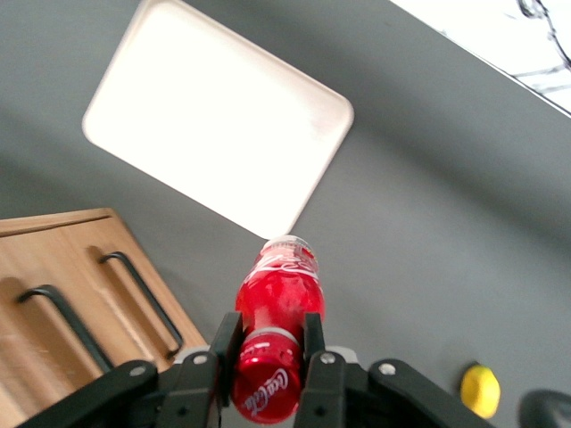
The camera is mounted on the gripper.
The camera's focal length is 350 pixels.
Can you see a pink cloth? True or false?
false
does the spot at pixel (443, 202) sit further than 90 centimetres away from the lens
True or false?
false
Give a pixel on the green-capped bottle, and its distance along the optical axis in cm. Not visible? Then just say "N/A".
N/A
Does the photo show a bottle? True or false?
true
